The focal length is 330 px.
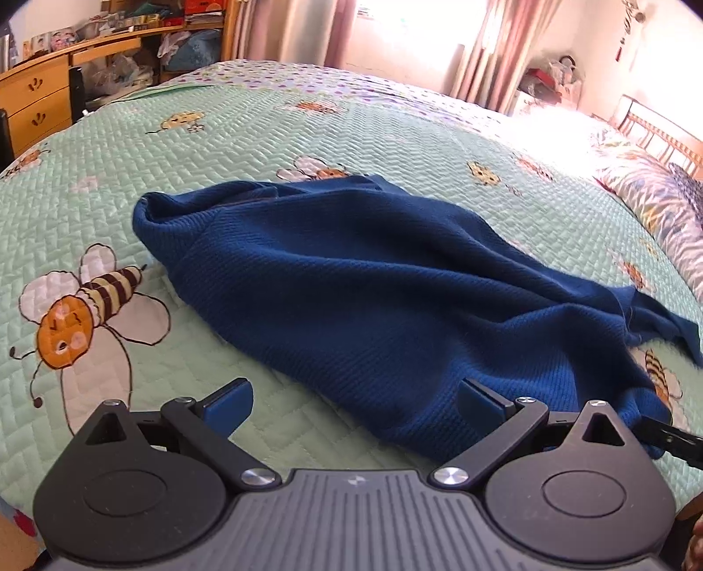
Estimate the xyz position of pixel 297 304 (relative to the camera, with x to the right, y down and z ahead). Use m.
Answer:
(-0.036, 0.000, 0.199)

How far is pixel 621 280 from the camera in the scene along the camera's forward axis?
426 millimetres

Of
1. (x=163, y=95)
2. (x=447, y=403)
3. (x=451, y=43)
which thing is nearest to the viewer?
(x=447, y=403)

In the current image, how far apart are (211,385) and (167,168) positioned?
1.087ft

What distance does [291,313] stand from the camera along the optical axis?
0.199m

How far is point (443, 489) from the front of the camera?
6.0 cm

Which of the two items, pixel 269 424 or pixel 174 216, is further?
pixel 174 216

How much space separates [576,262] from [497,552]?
0.487 m

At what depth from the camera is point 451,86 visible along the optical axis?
2062mm

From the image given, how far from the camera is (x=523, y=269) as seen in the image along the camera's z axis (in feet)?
0.794

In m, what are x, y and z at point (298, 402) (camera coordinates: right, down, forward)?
(-0.035, 0.060, 0.191)

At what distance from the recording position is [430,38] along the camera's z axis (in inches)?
71.12

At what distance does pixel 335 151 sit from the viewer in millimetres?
475

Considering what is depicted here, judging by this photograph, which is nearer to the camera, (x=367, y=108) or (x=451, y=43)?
(x=367, y=108)

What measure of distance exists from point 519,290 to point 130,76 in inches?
92.21

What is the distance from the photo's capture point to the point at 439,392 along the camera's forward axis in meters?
0.171

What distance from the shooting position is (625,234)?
60.2 centimetres

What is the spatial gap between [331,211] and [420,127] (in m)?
0.595

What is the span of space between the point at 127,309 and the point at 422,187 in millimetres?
393

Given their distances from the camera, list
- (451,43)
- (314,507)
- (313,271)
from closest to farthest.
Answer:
1. (314,507)
2. (313,271)
3. (451,43)

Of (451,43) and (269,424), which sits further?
(451,43)

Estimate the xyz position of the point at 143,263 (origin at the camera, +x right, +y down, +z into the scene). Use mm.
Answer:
(-181, -34, 238)

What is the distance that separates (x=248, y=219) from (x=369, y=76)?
1.481m
